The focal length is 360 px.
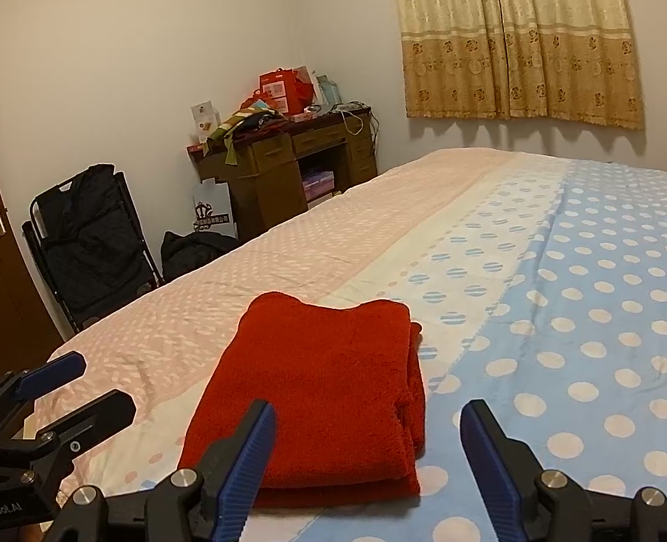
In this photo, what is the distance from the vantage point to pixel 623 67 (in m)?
1.268

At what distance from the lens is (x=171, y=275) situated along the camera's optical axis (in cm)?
174.3

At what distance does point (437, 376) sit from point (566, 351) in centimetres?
14.8

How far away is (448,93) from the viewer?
6.689 feet

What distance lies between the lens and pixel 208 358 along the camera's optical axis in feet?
1.366

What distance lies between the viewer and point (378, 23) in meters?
2.114

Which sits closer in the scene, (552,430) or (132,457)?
(552,430)

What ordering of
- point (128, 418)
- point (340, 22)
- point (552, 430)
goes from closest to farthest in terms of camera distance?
point (128, 418) → point (552, 430) → point (340, 22)

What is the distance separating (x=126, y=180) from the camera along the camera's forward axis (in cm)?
175.1

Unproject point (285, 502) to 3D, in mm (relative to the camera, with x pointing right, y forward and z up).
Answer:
(-39, 224, -165)

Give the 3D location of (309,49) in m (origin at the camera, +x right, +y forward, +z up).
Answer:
(-0.227, 2.525, 1.786)

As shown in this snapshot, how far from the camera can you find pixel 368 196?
3.063 ft

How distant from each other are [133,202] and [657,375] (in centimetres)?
220.5

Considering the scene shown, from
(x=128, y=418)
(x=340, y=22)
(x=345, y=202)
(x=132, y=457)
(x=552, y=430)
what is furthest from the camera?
(x=340, y=22)

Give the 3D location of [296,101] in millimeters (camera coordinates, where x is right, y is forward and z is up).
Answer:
(-272, 2319, 1179)

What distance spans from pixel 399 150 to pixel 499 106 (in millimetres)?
826

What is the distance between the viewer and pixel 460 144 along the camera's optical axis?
220.7 centimetres

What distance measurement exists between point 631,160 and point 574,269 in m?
1.853

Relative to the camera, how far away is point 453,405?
11.56 inches

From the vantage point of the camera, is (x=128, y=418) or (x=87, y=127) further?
(x=87, y=127)

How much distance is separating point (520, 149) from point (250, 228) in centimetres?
169.5

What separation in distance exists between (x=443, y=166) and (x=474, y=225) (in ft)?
1.827

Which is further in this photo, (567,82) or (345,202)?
(567,82)
